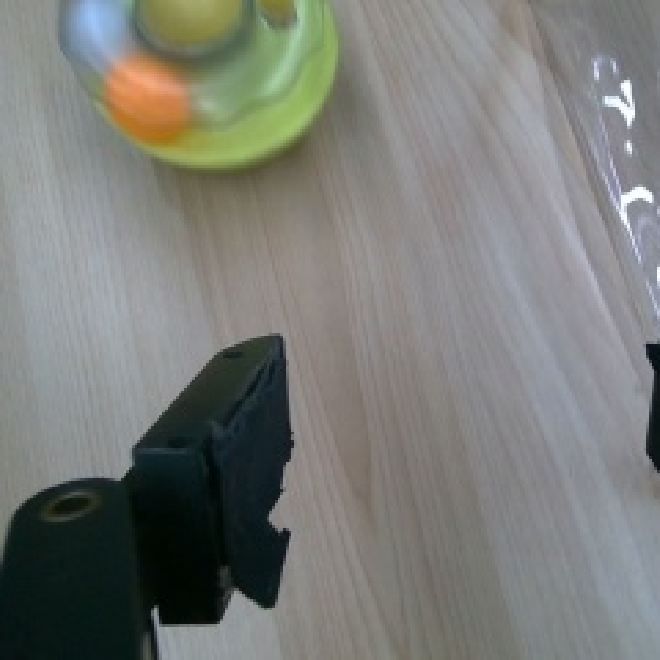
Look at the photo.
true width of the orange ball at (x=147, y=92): 27 millimetres
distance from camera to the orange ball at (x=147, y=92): 192 millimetres
